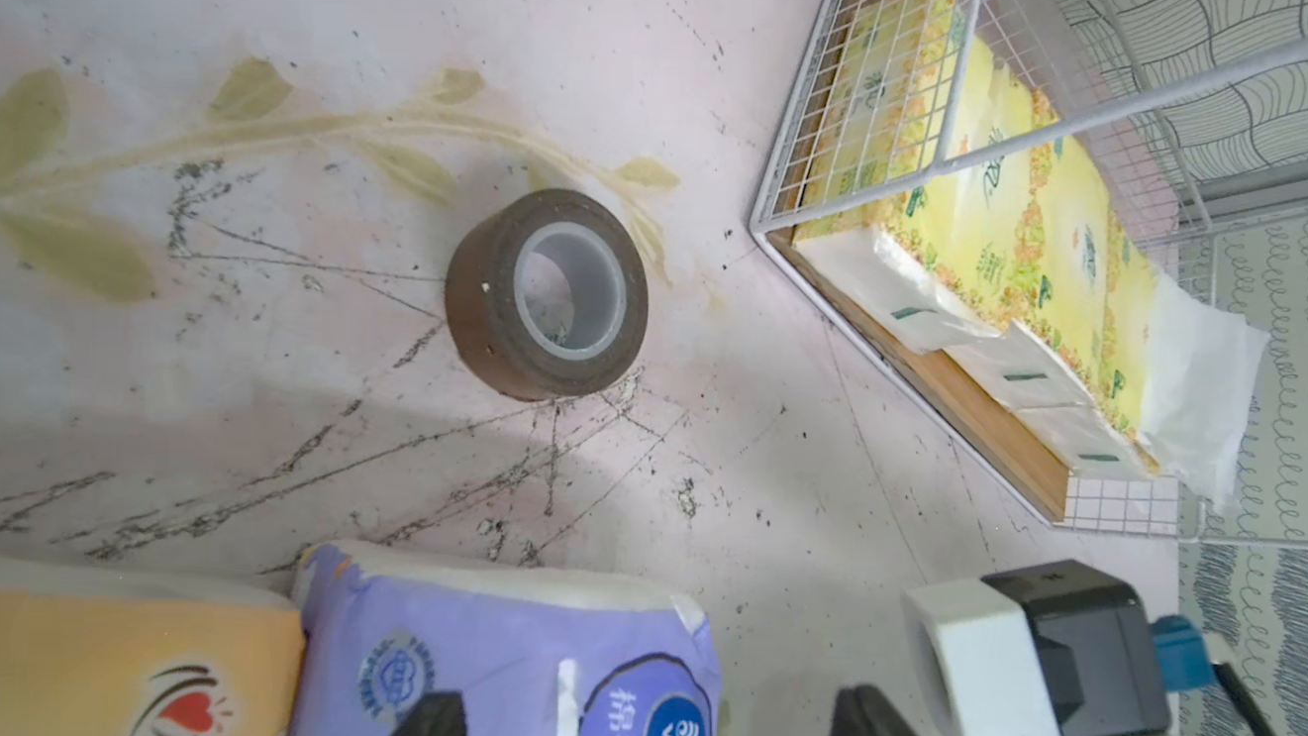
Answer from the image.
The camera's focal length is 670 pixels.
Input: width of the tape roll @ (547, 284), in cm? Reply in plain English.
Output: For the tape roll @ (547, 284), the width is 6.0 centimetres.
